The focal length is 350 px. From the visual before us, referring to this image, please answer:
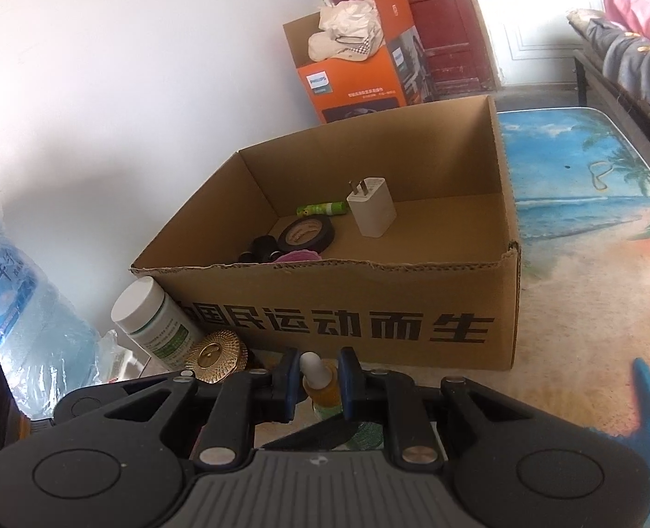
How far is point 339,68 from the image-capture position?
1190 mm

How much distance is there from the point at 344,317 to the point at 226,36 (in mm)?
1277

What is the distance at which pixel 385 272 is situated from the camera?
165 millimetres

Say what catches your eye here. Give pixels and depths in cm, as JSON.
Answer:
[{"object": "gold disc", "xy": [216, 355], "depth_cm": 25.6}, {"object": "white jar", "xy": [155, 317], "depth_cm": 24.9}]

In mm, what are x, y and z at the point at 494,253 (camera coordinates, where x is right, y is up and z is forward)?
(147, 10, 274)

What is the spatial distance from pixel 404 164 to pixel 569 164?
20.4 centimetres

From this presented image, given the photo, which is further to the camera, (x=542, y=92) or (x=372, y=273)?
(x=542, y=92)

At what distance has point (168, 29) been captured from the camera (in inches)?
33.39

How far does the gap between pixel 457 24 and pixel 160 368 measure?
2.01 metres

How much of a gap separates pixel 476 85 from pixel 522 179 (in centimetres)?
174.9

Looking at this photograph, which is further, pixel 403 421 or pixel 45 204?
pixel 45 204

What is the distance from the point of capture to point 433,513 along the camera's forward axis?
4.2 cm

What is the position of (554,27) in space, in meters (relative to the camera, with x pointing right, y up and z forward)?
(1.206, 1.251, 1.189)

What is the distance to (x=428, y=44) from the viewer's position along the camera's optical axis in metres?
1.60

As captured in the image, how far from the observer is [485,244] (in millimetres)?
286

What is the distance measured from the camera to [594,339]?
0.599 ft

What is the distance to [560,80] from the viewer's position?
1.40 m

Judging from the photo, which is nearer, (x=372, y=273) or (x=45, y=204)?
(x=372, y=273)
